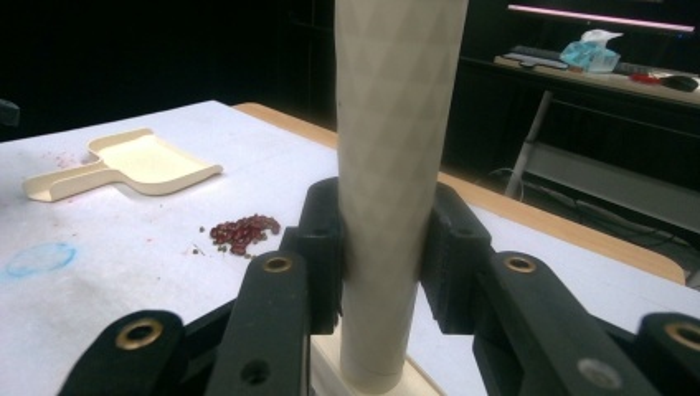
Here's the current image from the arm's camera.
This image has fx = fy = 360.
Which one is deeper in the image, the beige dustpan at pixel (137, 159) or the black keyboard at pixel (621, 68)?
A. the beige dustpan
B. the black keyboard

B. the black keyboard

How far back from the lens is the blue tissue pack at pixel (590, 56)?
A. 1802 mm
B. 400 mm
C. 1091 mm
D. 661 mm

C. 1091 mm

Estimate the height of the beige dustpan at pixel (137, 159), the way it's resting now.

17 mm.

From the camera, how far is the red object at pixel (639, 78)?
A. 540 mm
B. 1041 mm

B. 1041 mm

